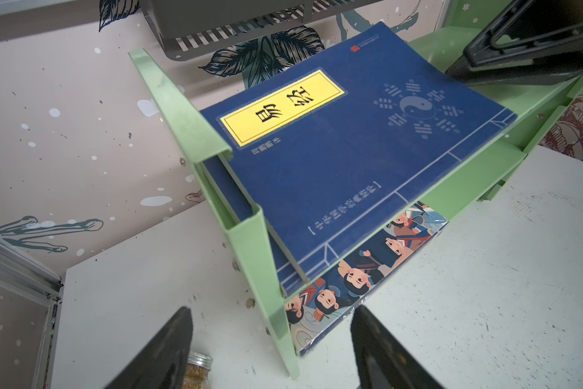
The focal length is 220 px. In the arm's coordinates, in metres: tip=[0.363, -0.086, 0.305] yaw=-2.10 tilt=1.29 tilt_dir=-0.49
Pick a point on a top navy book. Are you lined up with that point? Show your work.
Top navy book: at (348, 134)
Spot straight below the gripper: below the image
Offset right in the image: about 0.060 m
Offset up in the image: about 0.106 m
Image right, in the arm's axes = (cos(yaw), sin(yaw)) = (cos(-2.10), sin(-2.10)) = (-0.505, -0.863)
Image up, in the arm's axes = (-sin(yaw), cos(yaw)) = (0.863, -0.505)
Move = offset right * image right + offset up * image up = 0.060 * (-0.505, -0.863) + 0.106 * (0.863, -0.505) = (0.061, -0.105) m
Goal = tip + move = (0.363, -0.086) + (0.061, -0.105) = (0.424, -0.191) m
Distance to move = sqrt(0.061^2 + (-0.105)^2) = 0.121 m
Lined up (within 0.02 m)? 0.121 >= 0.02, so no
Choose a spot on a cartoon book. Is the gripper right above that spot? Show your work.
Cartoon book: at (329, 299)
Spot straight below the gripper: below the image
Offset right in the image: about 0.044 m
Offset up in the image: about 0.060 m
Image right, in the arm's axes = (cos(yaw), sin(yaw)) = (cos(-2.10), sin(-2.10)) = (-0.505, -0.863)
Image up, in the arm's axes = (-sin(yaw), cos(yaw)) = (0.863, -0.505)
Move = offset right * image right + offset up * image up = 0.044 * (-0.505, -0.863) + 0.060 * (0.863, -0.505) = (0.030, -0.068) m
Goal = tip + move = (0.363, -0.086) + (0.030, -0.068) = (0.393, -0.154) m
Distance to move = sqrt(0.030^2 + (-0.068)^2) = 0.074 m
Lined up (within 0.02 m)? 0.074 >= 0.02, so no
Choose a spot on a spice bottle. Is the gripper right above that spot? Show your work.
Spice bottle: at (199, 361)
Spot straight below the gripper: below the image
Offset right in the image: about -0.132 m
Offset up in the image: about 0.036 m
Image right, in the arm's axes = (cos(yaw), sin(yaw)) = (cos(-2.10), sin(-2.10)) = (-0.505, -0.863)
Image up, in the arm's axes = (-sin(yaw), cos(yaw)) = (0.863, -0.505)
Move = offset right * image right + offset up * image up = -0.132 * (-0.505, -0.863) + 0.036 * (0.863, -0.505) = (0.098, 0.096) m
Goal = tip + move = (0.363, -0.086) + (0.098, 0.096) = (0.461, 0.010) m
Distance to move = sqrt(0.098^2 + 0.096^2) = 0.137 m
Lined up (within 0.02 m)? 0.137 >= 0.02, so no
